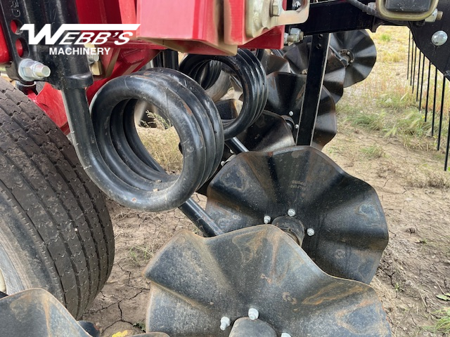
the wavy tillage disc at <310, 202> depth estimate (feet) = 5.7
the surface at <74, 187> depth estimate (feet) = 4.6
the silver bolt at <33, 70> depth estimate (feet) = 3.8
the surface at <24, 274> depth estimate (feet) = 4.5
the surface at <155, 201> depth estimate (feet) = 4.0
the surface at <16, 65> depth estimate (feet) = 3.9
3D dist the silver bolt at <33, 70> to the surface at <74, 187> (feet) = 1.1
